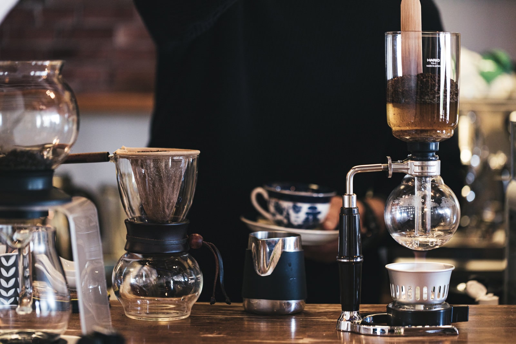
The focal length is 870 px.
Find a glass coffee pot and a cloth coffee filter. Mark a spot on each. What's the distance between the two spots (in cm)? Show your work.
Glass coffee pot: pixel (157, 234), depth: about 100.7 cm
Cloth coffee filter: pixel (158, 178), depth: about 100.4 cm
Difference in the image plane: about 6.5 cm
Depth difference = 100.7 - 100.4 = 0.3 cm
Total distance = sqrt(difference in the image plane^2 + depth difference^2) = sqrt(6.5^2 + 0.3^2) = 6.5 cm
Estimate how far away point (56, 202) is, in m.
0.877
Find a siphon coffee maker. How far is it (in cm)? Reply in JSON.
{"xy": [416, 191], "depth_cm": 96.6}
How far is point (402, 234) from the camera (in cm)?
97.1
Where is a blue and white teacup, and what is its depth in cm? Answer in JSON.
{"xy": [294, 204], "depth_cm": 120.1}
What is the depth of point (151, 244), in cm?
100.5
